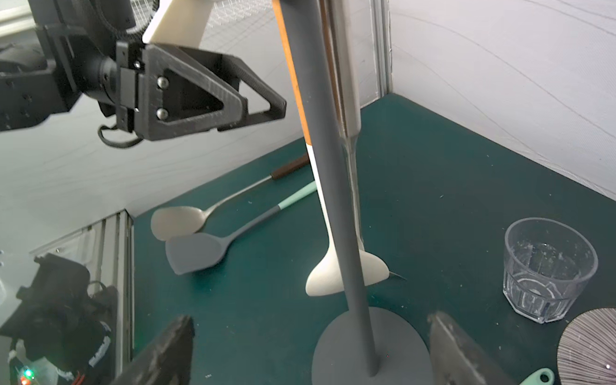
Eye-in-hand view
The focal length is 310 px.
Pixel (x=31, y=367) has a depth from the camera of 45.2 cm.
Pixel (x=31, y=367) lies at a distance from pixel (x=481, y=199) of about 71.7 cm.
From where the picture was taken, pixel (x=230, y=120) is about 22.9 cm away.
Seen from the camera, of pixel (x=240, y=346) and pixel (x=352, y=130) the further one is pixel (x=240, y=346).
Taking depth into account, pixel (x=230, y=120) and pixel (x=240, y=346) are 32.9 cm apart.
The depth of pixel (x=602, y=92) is 45.4 cm.
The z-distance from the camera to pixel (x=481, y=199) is 55.3 cm.
